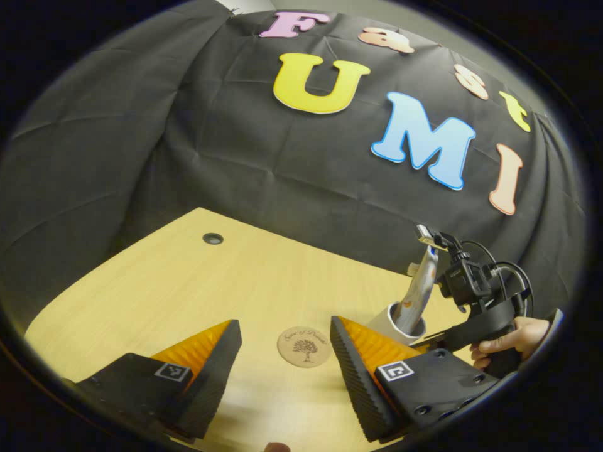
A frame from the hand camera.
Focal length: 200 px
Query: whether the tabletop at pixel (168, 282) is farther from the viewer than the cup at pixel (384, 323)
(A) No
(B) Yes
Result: B
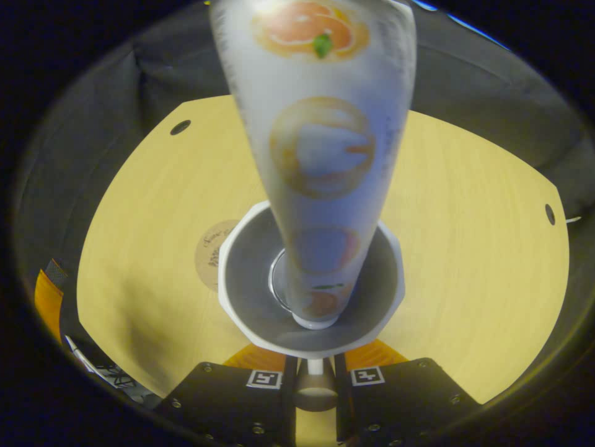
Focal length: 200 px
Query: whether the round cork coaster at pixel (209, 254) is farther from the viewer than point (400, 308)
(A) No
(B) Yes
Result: B
